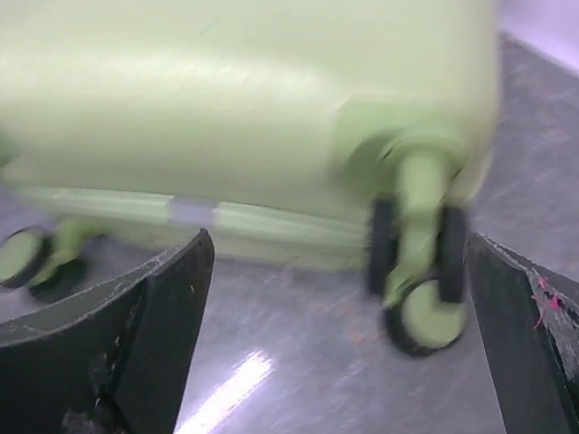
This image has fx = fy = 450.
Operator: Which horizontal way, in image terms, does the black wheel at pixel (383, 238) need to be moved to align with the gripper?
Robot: left
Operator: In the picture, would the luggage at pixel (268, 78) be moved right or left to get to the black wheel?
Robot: right
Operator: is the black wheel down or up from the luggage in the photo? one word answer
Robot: down
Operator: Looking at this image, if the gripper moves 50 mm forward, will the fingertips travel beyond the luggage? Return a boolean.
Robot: false
